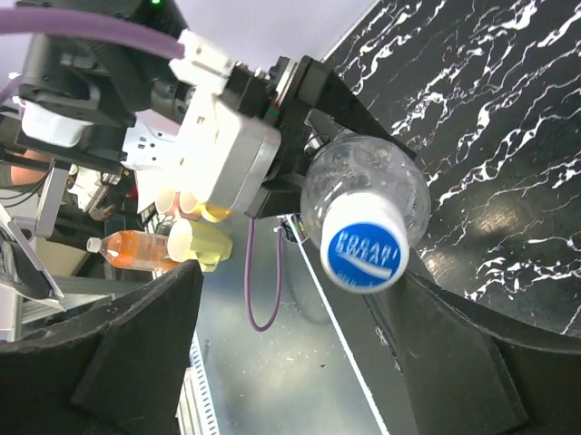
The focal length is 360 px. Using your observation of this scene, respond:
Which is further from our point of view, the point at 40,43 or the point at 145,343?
the point at 40,43

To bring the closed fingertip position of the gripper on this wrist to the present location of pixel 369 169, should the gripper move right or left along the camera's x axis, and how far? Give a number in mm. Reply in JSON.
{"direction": "right", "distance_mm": 37}

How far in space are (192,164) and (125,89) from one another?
0.11 metres

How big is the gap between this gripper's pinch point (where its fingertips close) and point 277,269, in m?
0.50

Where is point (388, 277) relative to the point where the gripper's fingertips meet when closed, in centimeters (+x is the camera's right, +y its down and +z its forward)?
(3.3, -0.1, -3.1)

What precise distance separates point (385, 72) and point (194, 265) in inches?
22.12

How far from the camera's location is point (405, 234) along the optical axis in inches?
4.59

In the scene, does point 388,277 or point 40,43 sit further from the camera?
point 40,43

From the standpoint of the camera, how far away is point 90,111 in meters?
0.25

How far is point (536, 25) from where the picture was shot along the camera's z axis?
0.45 meters

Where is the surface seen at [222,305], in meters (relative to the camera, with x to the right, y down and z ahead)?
(-0.149, 0.177, 0.745)

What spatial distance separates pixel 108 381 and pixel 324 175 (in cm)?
12.6

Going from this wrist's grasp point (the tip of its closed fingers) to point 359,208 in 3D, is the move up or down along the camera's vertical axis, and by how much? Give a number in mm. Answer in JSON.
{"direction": "up", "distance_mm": 24}

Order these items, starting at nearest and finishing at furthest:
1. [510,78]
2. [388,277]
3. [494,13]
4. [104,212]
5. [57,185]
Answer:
[388,277]
[510,78]
[494,13]
[57,185]
[104,212]

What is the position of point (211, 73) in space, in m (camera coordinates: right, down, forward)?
(-0.032, -0.057, 0.138)

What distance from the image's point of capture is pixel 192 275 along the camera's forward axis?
13.6cm

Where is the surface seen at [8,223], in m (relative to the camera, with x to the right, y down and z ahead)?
(-0.394, 0.003, 0.484)

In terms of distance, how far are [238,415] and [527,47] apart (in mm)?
740

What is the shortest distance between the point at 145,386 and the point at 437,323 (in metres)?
0.08

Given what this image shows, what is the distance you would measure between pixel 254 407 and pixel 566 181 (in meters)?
0.58

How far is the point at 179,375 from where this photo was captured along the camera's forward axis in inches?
4.76

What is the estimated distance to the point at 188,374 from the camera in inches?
30.57

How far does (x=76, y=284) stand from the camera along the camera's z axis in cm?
218.6

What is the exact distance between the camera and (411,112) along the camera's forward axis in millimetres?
547

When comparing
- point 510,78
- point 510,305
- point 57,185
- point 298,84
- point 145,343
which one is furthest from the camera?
point 57,185

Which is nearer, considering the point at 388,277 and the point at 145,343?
the point at 145,343

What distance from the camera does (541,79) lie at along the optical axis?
1.437 ft
